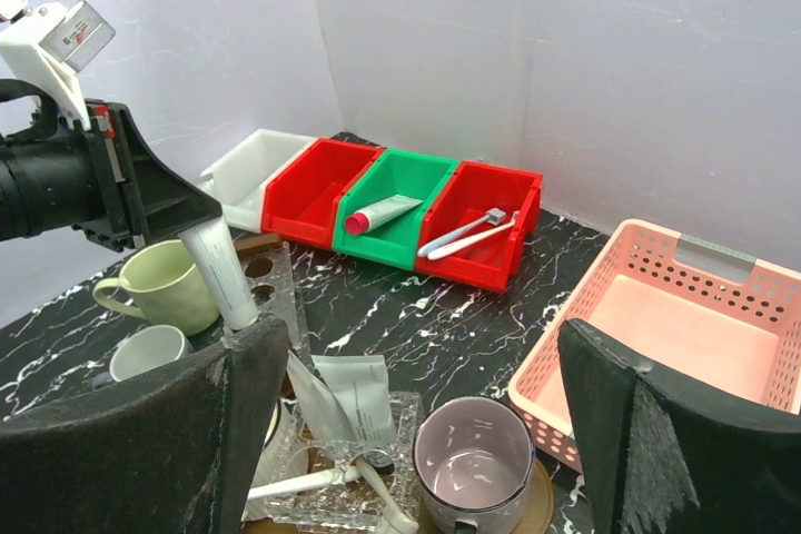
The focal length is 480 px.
Relative to the hand, does the white tube located at [207, 238] fall on the left or right? Tell me briefly.
Answer:
The answer is left.
How far must you still advance to be level with the white tube located at [207, 238]? Tell me briefly.
Answer:
That'd be 206 mm.
Work out how far left or right the pink mug is from the claw. Tell me briefly.
Answer:
Just about 32 mm right.
how far forward along the approach axis is the pink mug relative to the finger tips
Tell me briefly.
Answer:
Roughly 66 mm ahead of the tips.
